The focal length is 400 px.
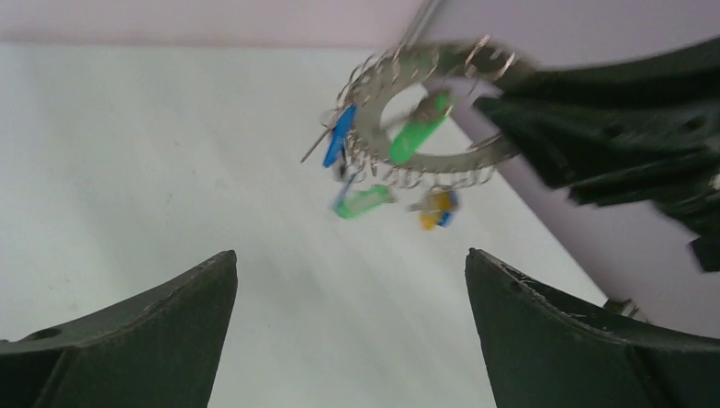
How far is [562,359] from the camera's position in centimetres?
8.0

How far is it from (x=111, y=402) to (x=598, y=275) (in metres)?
0.88

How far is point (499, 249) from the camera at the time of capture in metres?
0.67

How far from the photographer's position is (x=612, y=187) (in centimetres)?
23.5

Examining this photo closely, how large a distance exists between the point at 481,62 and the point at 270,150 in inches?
16.06

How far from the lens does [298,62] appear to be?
0.74 meters

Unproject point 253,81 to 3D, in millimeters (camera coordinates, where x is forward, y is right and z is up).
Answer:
(654, -176, 203)

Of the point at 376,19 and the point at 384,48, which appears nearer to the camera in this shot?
the point at 376,19

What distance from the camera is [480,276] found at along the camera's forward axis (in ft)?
0.43

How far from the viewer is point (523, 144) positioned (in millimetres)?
252

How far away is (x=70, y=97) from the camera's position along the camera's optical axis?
1.575ft

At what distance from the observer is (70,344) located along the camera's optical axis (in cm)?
6.3

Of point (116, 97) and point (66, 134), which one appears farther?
point (116, 97)

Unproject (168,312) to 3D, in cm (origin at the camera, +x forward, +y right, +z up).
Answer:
(9.2, -4.5, -2.6)

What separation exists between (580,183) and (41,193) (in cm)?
48.5

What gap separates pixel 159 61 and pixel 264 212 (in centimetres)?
29.9

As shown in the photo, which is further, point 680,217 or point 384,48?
point 384,48
